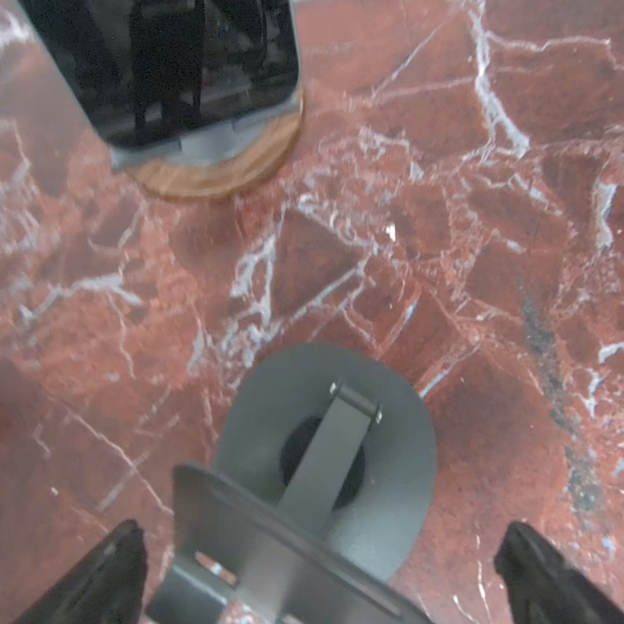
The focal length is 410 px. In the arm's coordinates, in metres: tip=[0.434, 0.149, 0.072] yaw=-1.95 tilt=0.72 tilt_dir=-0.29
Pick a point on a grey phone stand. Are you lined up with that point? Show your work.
Grey phone stand: at (351, 535)
Spot straight below the gripper: (326, 495)
Offset right in the picture ~ 0.008 m
Offset up in the picture ~ -0.013 m
Picture right, in the arm's axes = (cos(yaw), sin(yaw)) = (cos(-1.95), sin(-1.95)) = (-0.370, -0.929)
Picture up, in the arm's axes = (-sin(yaw), cos(yaw)) = (0.929, -0.370)
Move = offset right * picture right + offset up * picture up = 0.008 * (-0.370, -0.929) + (-0.013) * (0.929, -0.370) = (-0.015, -0.003) m
Target = tip + move = (0.434, 0.149) + (-0.015, -0.003) = (0.419, 0.146) m
Distance to move = sqrt((-0.015)**2 + (-0.003)**2) = 0.015 m
Lined up (within 0.02 m)? 0.015 < 0.02, so yes
